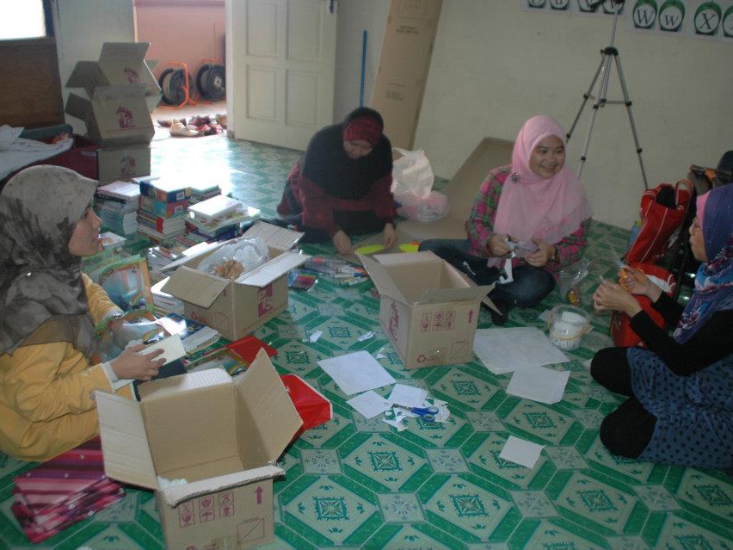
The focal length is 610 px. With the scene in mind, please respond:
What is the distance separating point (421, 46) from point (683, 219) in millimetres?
2624

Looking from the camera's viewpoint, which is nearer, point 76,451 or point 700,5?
point 76,451

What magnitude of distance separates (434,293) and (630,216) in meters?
2.75

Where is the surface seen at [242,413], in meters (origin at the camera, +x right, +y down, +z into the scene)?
(-0.38, 0.43, 1.89)

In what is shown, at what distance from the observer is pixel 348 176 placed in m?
3.59

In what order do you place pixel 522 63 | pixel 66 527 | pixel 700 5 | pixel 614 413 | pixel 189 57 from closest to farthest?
pixel 66 527
pixel 614 413
pixel 700 5
pixel 522 63
pixel 189 57

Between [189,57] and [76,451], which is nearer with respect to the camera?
[76,451]

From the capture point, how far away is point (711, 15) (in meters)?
3.83

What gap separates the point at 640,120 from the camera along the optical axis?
166 inches

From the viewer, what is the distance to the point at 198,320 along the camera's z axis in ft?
8.91

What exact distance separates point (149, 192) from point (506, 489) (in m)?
2.52

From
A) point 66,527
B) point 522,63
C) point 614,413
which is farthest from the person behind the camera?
point 522,63

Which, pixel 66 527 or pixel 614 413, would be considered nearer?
pixel 66 527

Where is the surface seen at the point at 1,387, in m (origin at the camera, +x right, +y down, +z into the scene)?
(-1.03, 0.32, 1.73)

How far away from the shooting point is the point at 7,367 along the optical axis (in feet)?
5.56

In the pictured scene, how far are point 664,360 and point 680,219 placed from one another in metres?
1.32

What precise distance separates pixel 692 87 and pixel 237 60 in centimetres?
375

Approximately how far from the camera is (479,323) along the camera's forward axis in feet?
9.89

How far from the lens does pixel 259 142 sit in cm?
570

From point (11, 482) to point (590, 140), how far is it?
4104mm

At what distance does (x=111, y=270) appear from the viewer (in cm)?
255

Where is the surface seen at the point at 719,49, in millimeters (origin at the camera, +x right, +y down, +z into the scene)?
(2280, -1455, 3865)

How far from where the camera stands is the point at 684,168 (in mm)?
4177
